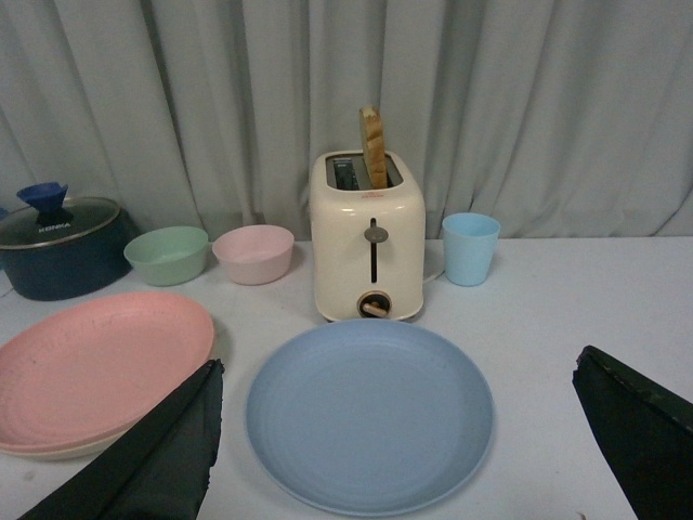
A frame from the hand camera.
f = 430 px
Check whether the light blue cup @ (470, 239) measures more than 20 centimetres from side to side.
no

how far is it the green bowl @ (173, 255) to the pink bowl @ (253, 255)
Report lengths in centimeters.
12.9 centimetres

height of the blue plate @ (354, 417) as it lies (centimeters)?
2.7 centimetres

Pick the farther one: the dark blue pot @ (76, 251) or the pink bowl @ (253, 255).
the pink bowl

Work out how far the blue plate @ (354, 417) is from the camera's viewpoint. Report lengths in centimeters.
40.5 centimetres

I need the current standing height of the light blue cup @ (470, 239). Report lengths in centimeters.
8.4 centimetres

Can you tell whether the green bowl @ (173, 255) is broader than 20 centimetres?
no

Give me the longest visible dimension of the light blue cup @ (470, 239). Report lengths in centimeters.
10.4 centimetres

